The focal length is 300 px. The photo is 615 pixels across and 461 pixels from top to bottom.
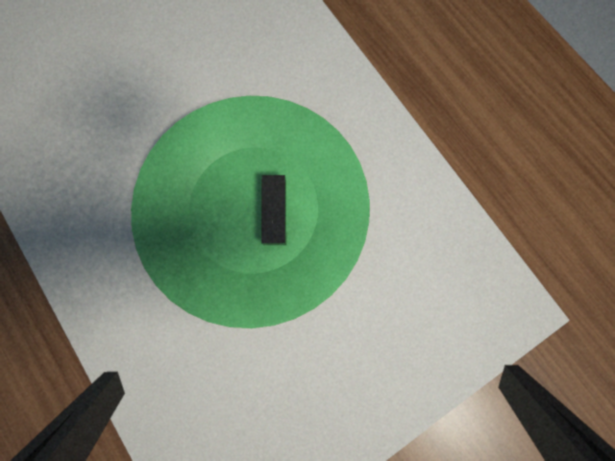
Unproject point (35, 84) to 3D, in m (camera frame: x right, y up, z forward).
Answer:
(-0.241, 0.129, 0.268)

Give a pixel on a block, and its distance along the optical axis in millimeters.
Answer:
[273, 209], 233 millimeters

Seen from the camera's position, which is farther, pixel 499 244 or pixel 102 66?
pixel 102 66

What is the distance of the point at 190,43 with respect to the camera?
0.904 ft

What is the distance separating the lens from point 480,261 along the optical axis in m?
0.247

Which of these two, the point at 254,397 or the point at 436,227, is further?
the point at 436,227

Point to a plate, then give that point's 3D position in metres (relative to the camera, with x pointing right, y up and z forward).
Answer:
[221,211], at (-0.070, 0.015, 0.248)

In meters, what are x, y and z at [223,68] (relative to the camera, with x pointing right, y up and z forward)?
(-0.075, 0.145, 0.272)

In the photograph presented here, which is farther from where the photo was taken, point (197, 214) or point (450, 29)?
point (450, 29)

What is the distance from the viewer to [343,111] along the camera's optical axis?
0.266 m

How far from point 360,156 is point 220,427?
0.791 feet

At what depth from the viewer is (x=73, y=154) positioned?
25.9 cm

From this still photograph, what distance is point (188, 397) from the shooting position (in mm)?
229

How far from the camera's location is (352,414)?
22.8 centimetres

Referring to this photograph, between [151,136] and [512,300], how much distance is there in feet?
1.080

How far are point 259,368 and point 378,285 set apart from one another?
112mm

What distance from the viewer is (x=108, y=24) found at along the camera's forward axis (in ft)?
0.912

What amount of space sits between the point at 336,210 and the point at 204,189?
111 millimetres

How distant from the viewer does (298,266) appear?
238 millimetres
